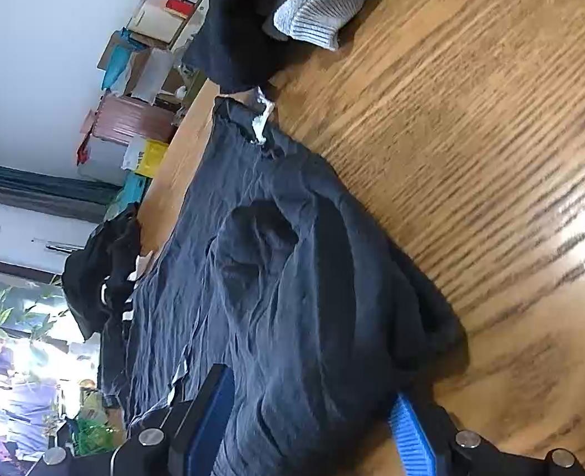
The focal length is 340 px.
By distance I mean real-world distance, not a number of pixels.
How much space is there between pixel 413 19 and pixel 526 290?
0.542 feet

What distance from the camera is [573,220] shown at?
81 mm

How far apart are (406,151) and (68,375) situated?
87.3cm

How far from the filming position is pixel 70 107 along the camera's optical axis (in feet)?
7.23

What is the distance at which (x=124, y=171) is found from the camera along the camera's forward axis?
2.72 meters

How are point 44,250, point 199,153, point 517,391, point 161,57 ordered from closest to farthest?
point 517,391
point 199,153
point 161,57
point 44,250

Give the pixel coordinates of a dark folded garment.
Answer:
(280,293)

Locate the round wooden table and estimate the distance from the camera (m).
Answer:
(553, 170), 0.090 m

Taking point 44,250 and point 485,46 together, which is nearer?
point 485,46

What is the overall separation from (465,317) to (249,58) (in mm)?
252

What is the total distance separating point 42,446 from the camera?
6.576 ft

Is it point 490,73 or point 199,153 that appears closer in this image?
point 490,73

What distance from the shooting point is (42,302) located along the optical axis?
214.7 cm

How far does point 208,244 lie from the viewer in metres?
0.28

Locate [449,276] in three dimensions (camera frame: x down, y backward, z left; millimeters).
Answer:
(13, -114, -56)

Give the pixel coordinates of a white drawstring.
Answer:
(261, 120)

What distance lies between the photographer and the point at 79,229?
2.60 m

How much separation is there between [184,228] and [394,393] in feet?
0.97

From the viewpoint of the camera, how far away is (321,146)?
0.659 ft

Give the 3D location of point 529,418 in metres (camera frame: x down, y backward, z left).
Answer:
(0.052, -0.074, -0.072)
